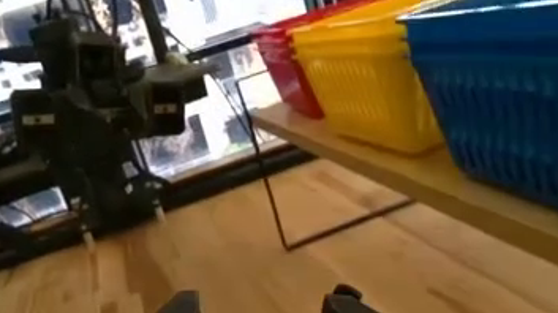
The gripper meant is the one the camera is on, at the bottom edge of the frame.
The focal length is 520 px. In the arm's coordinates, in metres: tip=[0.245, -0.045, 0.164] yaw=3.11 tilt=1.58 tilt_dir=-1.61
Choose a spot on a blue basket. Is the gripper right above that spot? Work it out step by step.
Blue basket: pixel (555, 120)
Where the gripper would land: below the picture
Error right in the picture ≈ 0.102 m
Error up in the picture ≈ 0.066 m
Picture right, in the arm's axes = (cos(yaw), sin(yaw)) = (cos(3.11), sin(3.11)) = (-1.000, 0.032)
Picture up, in the arm's axes = (-sin(yaw), cos(yaw)) = (-0.032, -1.000)
Move = error right * picture right + error up * picture up = 0.102 * (-1.000, 0.032) + 0.066 * (-0.032, -1.000) = (-0.104, -0.063) m
Target = tip + move = (0.245, -0.045) + (-0.104, -0.063) = (0.141, -0.108) m
Distance to move = sqrt((-0.104)^2 + (-0.063)^2) = 0.122 m
Lined up (within 0.02 m)? 0.122 >= 0.02, so no
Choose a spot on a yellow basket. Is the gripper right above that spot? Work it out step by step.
Yellow basket: pixel (351, 48)
Where the gripper would land: below the picture
Error right in the picture ≈ 0.071 m
Error up in the picture ≈ 0.182 m
Picture right, in the arm's axes = (cos(yaw), sin(yaw)) = (cos(3.11), sin(3.11)) = (-1.000, 0.032)
Picture up, in the arm's axes = (-sin(yaw), cos(yaw)) = (-0.032, -1.000)
Move = error right * picture right + error up * picture up = 0.071 * (-1.000, 0.032) + 0.182 * (-0.032, -1.000) = (-0.077, -0.180) m
Target = tip + move = (0.245, -0.045) + (-0.077, -0.180) = (0.168, -0.225) m
Distance to move = sqrt((-0.077)^2 + (-0.180)^2) = 0.196 m
Lined up (within 0.02 m)? 0.196 >= 0.02, so no
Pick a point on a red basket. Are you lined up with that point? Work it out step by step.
Red basket: pixel (274, 40)
Where the gripper would land: below the picture
Error right in the picture ≈ 0.050 m
Error up in the picture ≈ 0.335 m
Picture right, in the arm's axes = (cos(yaw), sin(yaw)) = (cos(3.11), sin(3.11)) = (-1.000, 0.032)
Picture up, in the arm's axes = (-sin(yaw), cos(yaw)) = (-0.032, -1.000)
Move = error right * picture right + error up * picture up = 0.050 * (-1.000, 0.032) + 0.335 * (-0.032, -1.000) = (-0.061, -0.333) m
Target = tip + move = (0.245, -0.045) + (-0.061, -0.333) = (0.184, -0.378) m
Distance to move = sqrt((-0.061)^2 + (-0.333)^2) = 0.339 m
Lined up (within 0.02 m)? 0.339 >= 0.02, so no
